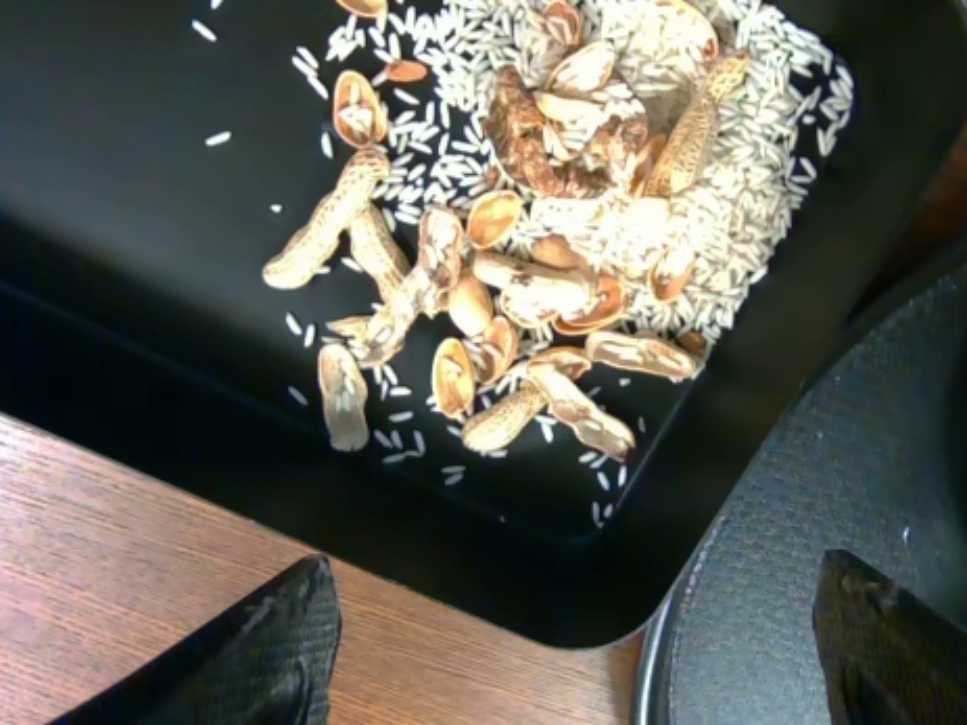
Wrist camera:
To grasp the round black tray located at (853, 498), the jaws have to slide right.
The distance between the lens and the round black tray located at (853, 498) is 22.2 cm.
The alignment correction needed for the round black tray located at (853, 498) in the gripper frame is 9.0 cm right and 6.9 cm down.
